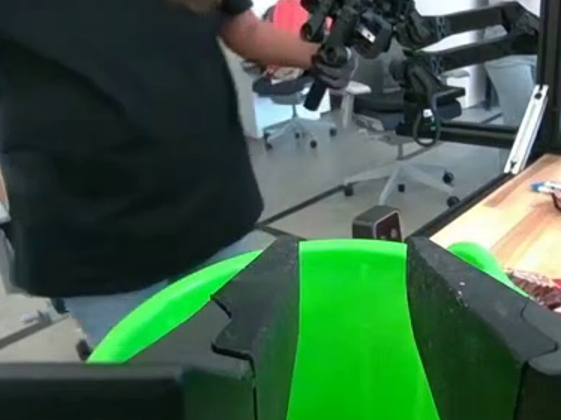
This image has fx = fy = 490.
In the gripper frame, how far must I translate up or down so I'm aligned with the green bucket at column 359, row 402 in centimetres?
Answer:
down: 13.5 cm
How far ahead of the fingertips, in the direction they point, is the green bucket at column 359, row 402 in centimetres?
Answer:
around 9.4 cm
